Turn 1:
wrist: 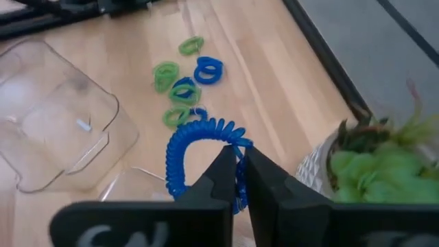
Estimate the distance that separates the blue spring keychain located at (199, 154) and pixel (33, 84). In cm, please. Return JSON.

{"result_cm": 42.0}

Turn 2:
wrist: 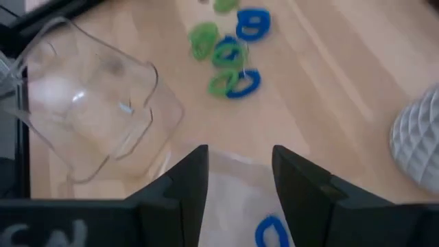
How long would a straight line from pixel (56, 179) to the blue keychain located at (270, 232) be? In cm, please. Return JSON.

{"result_cm": 38.2}

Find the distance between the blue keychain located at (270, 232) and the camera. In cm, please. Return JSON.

{"result_cm": 28.3}

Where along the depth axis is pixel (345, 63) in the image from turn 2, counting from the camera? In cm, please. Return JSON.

{"result_cm": 34.0}

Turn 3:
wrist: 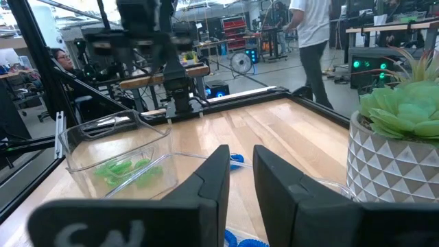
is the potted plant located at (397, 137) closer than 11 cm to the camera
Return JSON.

{"result": false}

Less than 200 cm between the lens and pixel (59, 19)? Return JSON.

{"result": false}

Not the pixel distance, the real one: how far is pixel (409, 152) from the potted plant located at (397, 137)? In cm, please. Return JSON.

{"result_cm": 2.0}

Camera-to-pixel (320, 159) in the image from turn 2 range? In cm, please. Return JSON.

{"result_cm": 30.3}

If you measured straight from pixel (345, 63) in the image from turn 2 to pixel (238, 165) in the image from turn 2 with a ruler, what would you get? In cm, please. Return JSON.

{"result_cm": 22.8}

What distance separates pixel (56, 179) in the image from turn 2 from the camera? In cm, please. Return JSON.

{"result_cm": 40.1}

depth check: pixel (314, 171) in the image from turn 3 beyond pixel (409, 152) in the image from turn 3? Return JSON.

{"result": true}

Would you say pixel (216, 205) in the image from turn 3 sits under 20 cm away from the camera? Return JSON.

{"result": true}

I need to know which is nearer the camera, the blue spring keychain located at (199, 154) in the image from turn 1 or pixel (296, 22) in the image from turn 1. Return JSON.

{"result": "blue spring keychain located at (199, 154) in the image from turn 1"}

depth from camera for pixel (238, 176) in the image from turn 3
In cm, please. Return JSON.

{"result_cm": 41.7}

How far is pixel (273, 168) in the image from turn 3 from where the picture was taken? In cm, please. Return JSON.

{"result_cm": 7.8}

